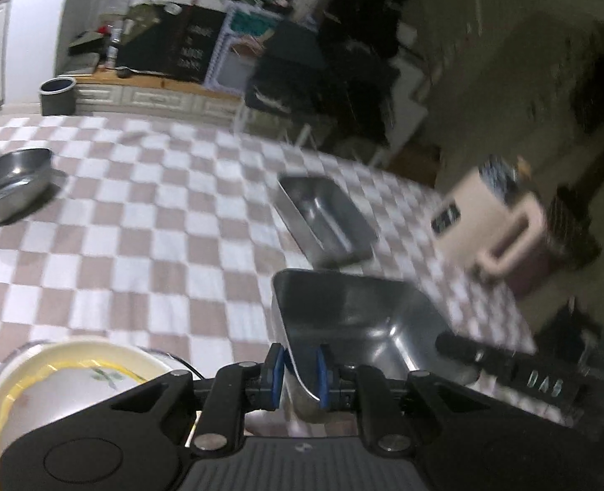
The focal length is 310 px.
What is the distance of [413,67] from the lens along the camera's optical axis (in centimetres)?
177.3

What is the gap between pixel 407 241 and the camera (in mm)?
501

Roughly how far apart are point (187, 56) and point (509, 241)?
1.86 m

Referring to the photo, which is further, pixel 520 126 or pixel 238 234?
pixel 520 126

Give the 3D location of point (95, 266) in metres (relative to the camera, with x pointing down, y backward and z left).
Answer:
(0.015, -0.249, 0.196)

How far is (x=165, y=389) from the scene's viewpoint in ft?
0.26

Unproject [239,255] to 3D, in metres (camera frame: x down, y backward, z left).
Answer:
(0.010, -0.334, 0.068)

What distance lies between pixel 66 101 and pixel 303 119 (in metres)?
1.37

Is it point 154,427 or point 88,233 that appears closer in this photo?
point 154,427

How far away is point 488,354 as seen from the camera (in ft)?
0.43

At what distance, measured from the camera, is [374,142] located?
175.8 cm

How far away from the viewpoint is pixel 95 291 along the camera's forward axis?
0.23m

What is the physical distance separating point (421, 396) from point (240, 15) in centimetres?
191.3

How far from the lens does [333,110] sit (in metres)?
1.63

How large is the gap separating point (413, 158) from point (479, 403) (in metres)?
2.69

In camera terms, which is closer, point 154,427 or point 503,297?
point 154,427

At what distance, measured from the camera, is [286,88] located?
59.90 inches

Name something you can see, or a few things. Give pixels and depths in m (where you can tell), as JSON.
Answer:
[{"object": "round steel bowl", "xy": [11, 183]}, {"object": "checkered tablecloth", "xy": [136, 241], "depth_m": 0.288}]
